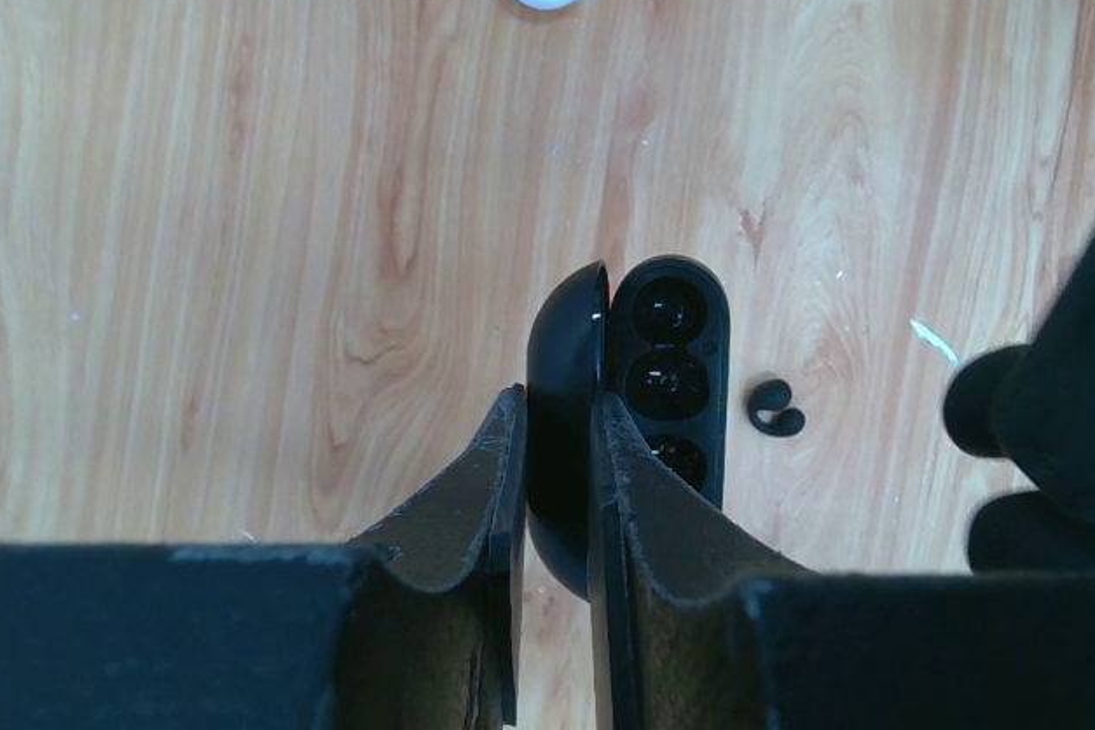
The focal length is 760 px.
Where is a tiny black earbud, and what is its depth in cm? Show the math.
Location: (769, 399)
Edges: (759, 385), (786, 435)
Size in the image = √((786 − 759)² + (435 − 385)²) = 57 px
Real size ≈ 2.6 cm
Distance = focal length × real size ÷ size in the image = 760 × 2.6 ÷ 57 = 34.7 cm
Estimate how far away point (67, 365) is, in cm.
33.8
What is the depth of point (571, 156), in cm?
34.1
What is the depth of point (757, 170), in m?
0.343
